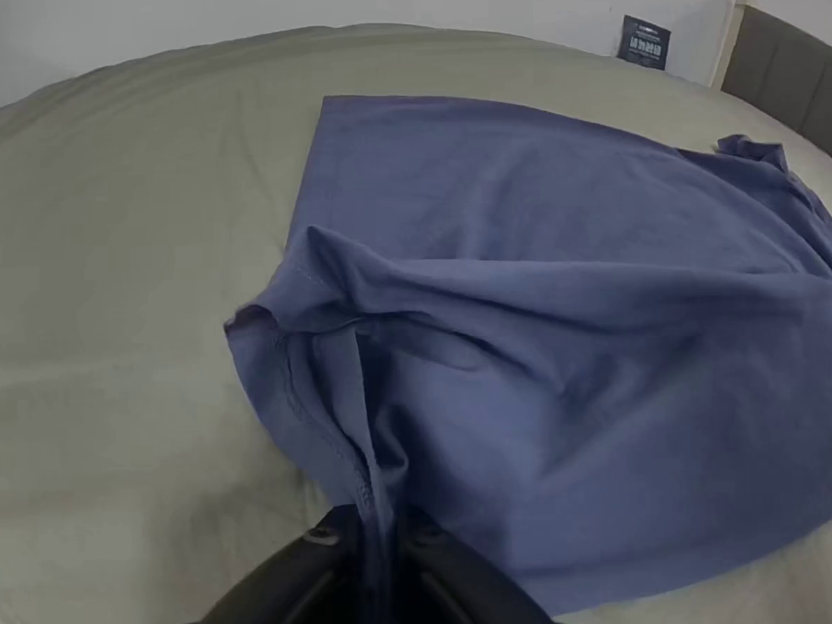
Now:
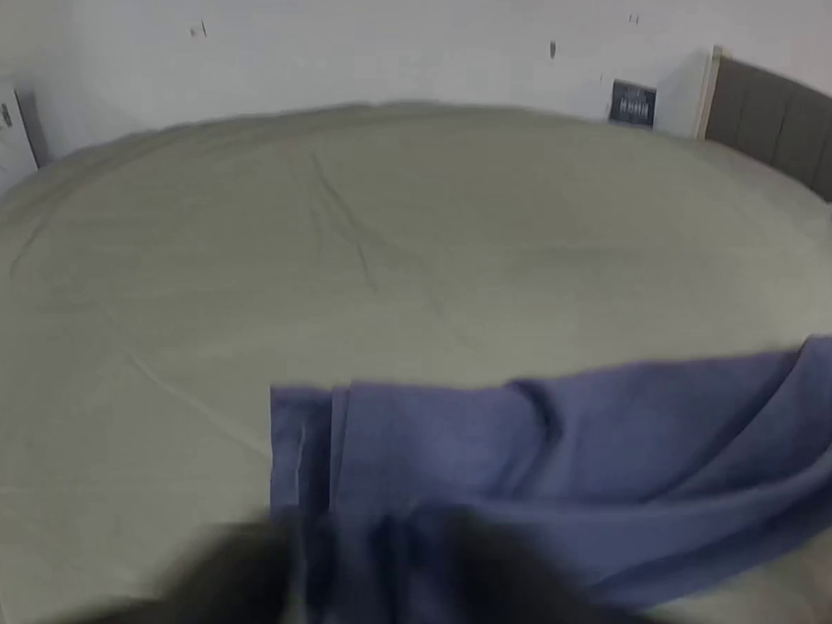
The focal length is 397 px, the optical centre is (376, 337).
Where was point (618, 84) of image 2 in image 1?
[630, 20]
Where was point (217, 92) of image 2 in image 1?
[148, 27]
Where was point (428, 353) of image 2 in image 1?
hidden
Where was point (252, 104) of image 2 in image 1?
[189, 37]
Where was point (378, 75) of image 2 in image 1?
out of view
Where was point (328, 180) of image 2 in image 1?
[252, 130]
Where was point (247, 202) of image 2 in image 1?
[126, 178]
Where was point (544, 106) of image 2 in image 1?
[542, 38]
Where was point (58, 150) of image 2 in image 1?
out of view
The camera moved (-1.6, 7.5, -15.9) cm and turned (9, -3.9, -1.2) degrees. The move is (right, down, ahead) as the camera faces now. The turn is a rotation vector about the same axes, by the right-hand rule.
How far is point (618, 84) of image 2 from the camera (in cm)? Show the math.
Match in image 1: (630, 20)
Lens distortion: too large to triangulate
Estimated depth ≈ 90.9 cm
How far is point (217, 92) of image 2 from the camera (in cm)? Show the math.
Match in image 1: (148, 27)
Lens distortion: too large to triangulate
Estimated depth ≈ 92.0 cm
